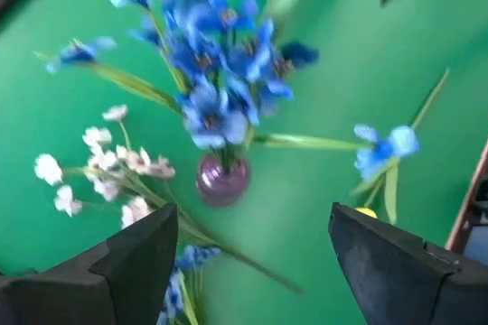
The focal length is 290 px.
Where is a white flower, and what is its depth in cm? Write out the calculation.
Location: (47, 168)
Edge pixels: (43, 179), (54, 159)
Span in the image = √((54 - 43)² + (179 - 159)²) = 23 px
True span ≈ 2.7 cm
Depth = focal length · true span / span in the image = 290 · 2.7 / 23 = 34.0 cm
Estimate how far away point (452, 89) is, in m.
0.464
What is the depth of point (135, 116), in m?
0.404
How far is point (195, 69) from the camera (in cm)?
15.9
